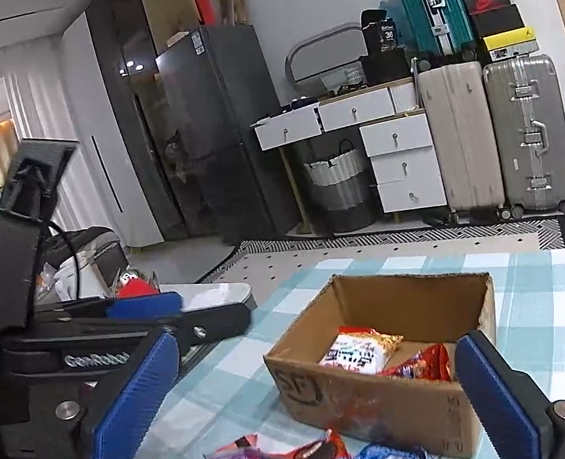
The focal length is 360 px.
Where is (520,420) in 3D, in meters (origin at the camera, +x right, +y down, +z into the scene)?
(0.056, 0.046, 0.064)

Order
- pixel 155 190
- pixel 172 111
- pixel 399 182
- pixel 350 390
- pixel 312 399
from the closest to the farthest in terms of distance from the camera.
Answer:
pixel 350 390 < pixel 312 399 < pixel 399 182 < pixel 172 111 < pixel 155 190

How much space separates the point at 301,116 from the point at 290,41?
80.8 cm

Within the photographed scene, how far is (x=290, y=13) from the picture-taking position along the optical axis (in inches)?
97.04

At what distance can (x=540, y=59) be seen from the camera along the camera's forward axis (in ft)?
4.324

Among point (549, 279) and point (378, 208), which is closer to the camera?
point (549, 279)

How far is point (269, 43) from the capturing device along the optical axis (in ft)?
8.787

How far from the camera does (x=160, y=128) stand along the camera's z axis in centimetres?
302.9

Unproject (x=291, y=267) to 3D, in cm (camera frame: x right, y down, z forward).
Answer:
(5.7, 23.4, 220.4)

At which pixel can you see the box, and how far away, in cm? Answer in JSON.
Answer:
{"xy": [377, 407], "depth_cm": 30.1}

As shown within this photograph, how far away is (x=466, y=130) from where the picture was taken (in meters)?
1.709

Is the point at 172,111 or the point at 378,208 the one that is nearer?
the point at 378,208

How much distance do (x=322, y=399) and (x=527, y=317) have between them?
306 millimetres

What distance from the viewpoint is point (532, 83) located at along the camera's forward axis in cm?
138.2

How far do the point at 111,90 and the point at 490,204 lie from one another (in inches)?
134.63

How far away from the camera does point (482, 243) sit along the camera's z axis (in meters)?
1.610

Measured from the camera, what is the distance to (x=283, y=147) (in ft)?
8.280

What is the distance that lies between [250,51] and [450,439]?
2851 mm
